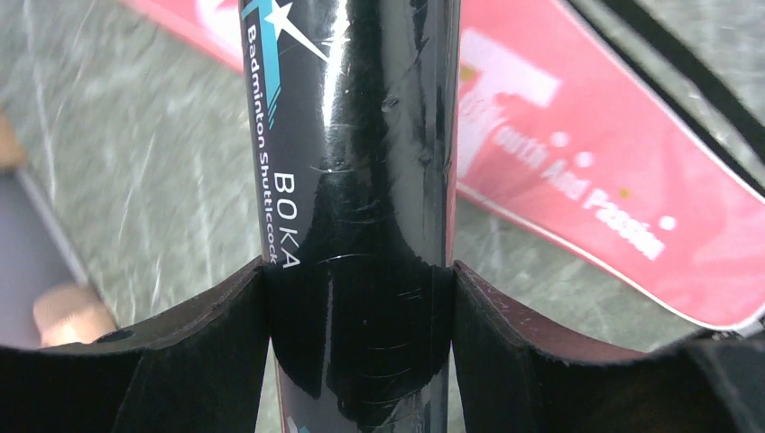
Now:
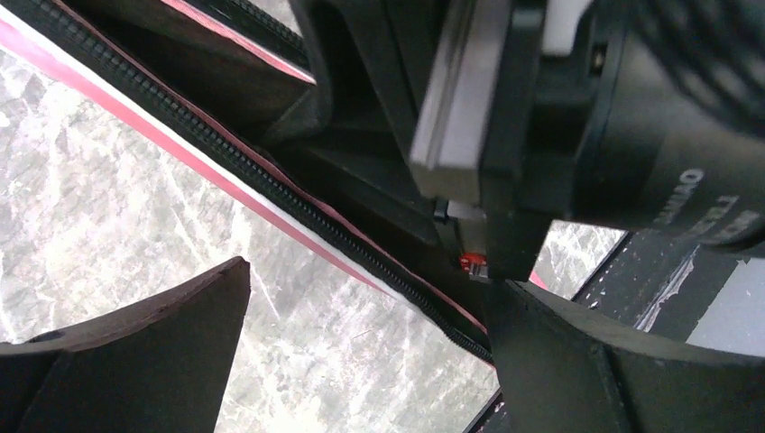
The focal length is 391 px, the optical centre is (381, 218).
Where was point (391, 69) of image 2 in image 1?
moved
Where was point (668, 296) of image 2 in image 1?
out of view
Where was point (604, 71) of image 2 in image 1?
out of view
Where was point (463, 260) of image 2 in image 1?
moved
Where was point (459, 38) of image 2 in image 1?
moved
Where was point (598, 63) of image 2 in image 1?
out of view
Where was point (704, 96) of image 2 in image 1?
out of view
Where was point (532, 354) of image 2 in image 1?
on the gripper
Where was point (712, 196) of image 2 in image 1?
moved
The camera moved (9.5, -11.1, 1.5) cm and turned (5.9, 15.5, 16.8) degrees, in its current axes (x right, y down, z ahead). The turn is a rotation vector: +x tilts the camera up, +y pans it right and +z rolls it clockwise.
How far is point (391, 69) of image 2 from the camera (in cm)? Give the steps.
Match in image 1: it moved, so can't triangulate
Depth ~ 5.3 cm
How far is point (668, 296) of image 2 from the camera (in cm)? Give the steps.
Match in image 1: out of view, so can't triangulate
Depth ~ 39.6 cm
